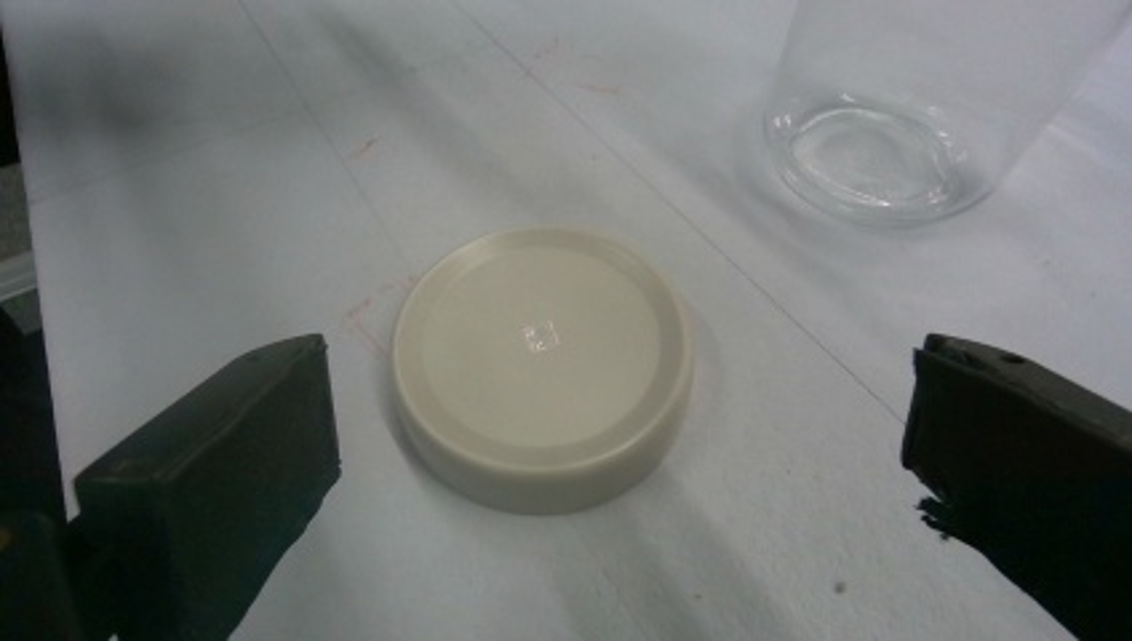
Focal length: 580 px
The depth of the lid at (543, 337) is 16 centimeters.
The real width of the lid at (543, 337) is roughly 8 centimeters.
